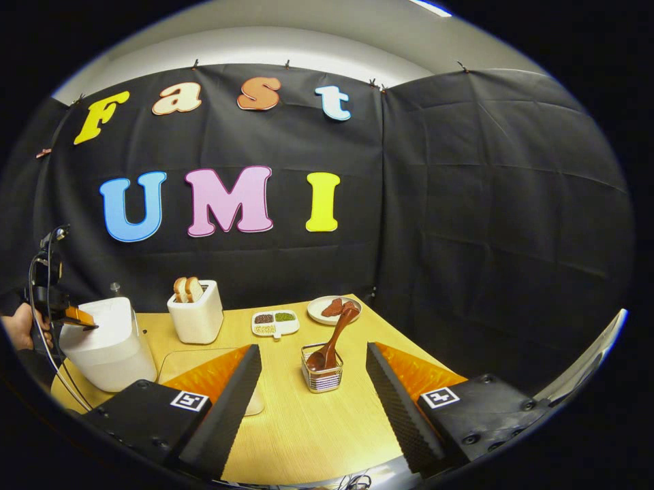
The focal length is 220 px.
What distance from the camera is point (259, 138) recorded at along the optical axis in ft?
2.736

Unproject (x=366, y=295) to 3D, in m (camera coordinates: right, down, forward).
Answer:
(0.236, 0.334, 1.233)

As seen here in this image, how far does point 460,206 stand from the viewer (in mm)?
815

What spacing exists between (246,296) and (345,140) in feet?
3.322

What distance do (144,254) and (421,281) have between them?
49.63 inches

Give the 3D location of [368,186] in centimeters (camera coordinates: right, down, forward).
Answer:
(22.9, -36.0, 112.9)

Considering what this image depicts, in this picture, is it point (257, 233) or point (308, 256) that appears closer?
point (257, 233)

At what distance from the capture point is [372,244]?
1.187m

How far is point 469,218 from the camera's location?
78.3 centimetres

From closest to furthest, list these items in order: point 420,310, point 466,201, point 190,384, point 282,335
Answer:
point 190,384 < point 282,335 < point 466,201 < point 420,310

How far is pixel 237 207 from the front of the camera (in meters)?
0.839

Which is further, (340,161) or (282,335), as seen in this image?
(340,161)

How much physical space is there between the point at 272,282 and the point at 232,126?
83.2 centimetres

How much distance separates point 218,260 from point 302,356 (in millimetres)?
608

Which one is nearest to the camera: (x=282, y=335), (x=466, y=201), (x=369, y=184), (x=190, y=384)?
(x=190, y=384)

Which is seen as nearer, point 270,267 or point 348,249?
point 270,267

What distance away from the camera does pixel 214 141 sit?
0.740 m

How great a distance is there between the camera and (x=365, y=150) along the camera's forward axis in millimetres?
1101

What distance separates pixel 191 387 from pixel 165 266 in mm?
890

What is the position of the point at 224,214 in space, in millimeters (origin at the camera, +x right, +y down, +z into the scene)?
(-417, -147, 819)

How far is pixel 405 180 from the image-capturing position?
1.053 metres

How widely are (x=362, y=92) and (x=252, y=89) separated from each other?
0.712 m

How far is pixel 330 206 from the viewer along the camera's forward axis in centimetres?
103.9
